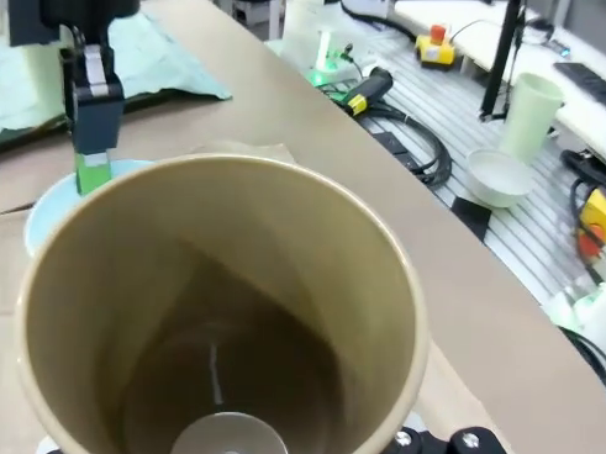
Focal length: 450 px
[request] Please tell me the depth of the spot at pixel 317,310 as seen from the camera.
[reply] 14.4 cm
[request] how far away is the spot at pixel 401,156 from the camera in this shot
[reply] 69.7 cm
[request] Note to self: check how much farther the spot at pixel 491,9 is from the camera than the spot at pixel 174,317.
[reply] 106.6 cm
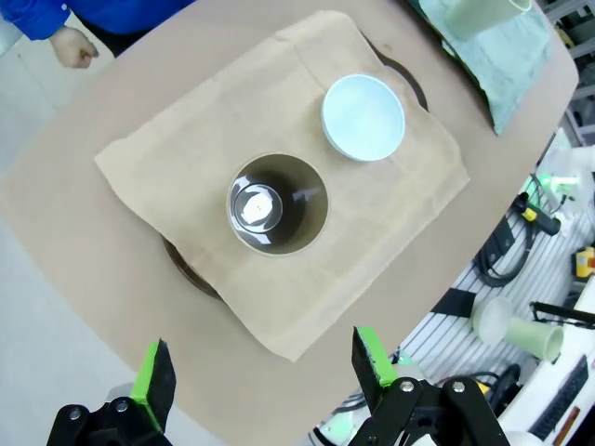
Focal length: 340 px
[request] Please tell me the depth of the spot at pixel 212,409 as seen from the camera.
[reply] 42.7 cm
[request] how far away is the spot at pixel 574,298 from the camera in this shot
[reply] 77.0 cm
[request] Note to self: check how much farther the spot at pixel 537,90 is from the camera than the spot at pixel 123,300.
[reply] 15.5 cm
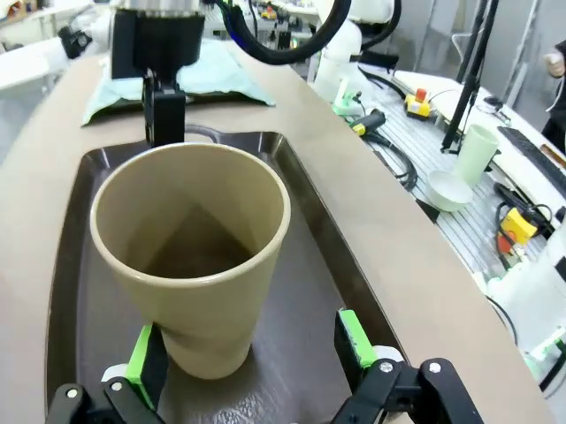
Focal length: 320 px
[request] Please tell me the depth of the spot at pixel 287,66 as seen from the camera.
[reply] 75.7 cm
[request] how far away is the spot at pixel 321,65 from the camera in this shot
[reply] 87.4 cm
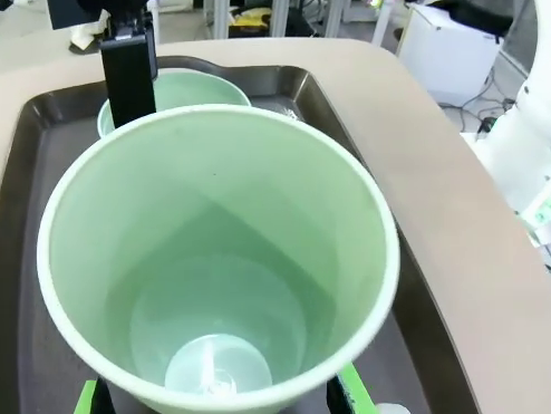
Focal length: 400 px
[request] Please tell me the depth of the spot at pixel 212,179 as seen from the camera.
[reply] 12.2 cm
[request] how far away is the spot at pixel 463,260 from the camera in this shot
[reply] 30.6 cm
